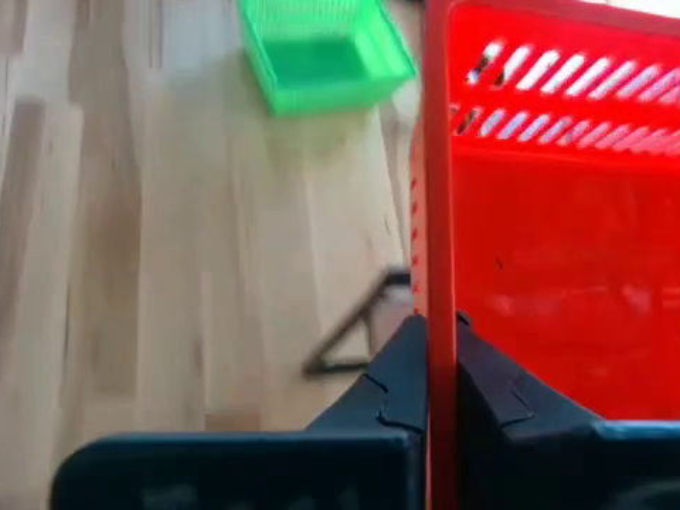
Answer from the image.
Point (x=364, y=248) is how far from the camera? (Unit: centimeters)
Approximately 43.5 centimeters.
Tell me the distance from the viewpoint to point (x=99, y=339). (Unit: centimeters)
Approximately 33.6 centimeters.
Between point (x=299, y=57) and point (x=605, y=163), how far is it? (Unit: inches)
Approximately 15.0 inches.
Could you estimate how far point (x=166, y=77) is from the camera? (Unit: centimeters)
Approximately 43.1 centimeters.
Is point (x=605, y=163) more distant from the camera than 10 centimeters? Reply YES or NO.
YES.
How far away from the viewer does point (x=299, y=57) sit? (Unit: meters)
Approximately 0.494 meters.
